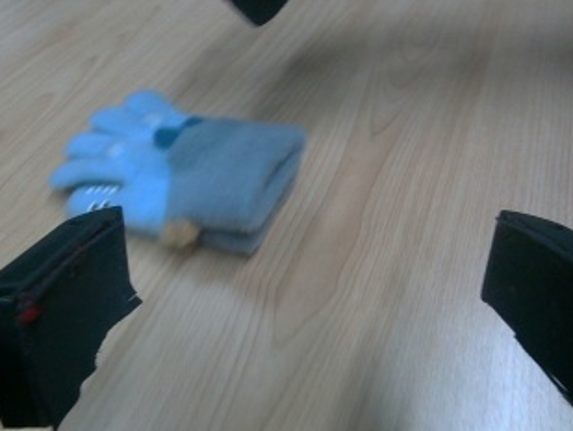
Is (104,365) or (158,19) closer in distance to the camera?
(104,365)

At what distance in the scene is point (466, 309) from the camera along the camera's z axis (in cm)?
15.9

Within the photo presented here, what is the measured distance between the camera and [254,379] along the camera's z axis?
14.6 centimetres

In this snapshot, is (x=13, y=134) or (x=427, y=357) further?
(x=13, y=134)

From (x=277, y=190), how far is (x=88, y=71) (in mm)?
200

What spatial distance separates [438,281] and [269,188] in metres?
0.081

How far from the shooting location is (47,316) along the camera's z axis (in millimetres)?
63

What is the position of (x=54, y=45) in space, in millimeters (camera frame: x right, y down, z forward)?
(-190, -139, 319)

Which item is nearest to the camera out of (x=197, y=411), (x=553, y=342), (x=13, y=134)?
(x=553, y=342)

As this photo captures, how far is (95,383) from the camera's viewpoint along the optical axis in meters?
0.148

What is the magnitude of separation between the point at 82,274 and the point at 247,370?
0.302ft

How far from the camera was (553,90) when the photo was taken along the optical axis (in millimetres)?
241

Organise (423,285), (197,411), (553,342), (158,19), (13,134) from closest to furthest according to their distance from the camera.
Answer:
(553,342) → (197,411) → (423,285) → (13,134) → (158,19)

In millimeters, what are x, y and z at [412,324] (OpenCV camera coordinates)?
(48, 42, 156)

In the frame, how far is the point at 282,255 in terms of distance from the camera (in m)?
0.179

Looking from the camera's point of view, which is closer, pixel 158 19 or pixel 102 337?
pixel 102 337

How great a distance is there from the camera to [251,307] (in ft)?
0.540

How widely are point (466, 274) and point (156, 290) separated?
0.130 m

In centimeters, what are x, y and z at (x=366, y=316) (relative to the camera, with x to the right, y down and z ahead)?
(3.1, 4.0, 15.9)

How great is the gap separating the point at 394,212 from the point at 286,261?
56 mm

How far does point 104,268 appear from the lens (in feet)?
0.263

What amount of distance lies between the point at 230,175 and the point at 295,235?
0.040 metres

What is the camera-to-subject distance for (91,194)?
19.8 centimetres
